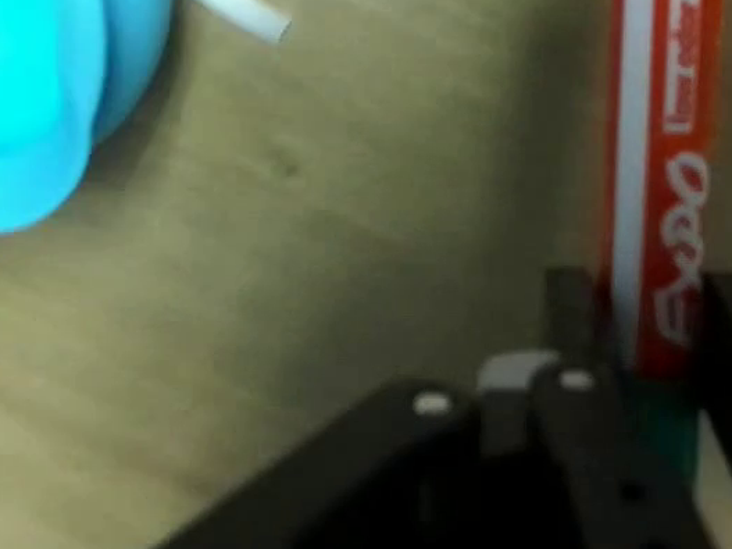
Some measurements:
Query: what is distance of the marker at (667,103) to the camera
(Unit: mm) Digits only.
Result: 150
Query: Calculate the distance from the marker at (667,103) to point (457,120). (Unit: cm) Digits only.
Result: 12.5
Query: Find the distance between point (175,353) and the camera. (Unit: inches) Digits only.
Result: 12.5
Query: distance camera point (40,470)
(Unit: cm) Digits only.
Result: 34.6
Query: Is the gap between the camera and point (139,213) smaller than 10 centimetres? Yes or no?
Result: No
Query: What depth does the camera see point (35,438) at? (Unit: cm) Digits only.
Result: 34.1
